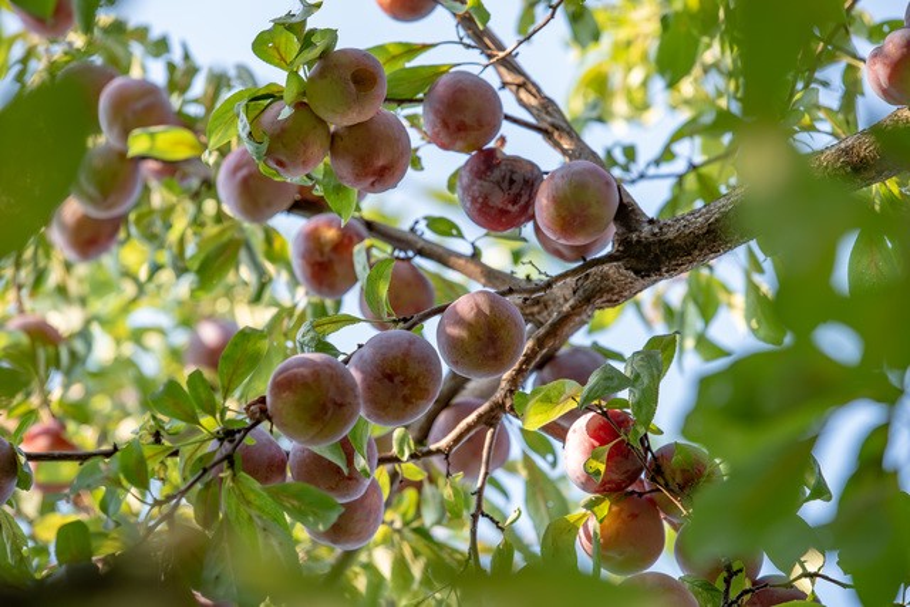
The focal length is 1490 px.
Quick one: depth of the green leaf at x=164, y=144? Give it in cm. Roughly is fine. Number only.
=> 96
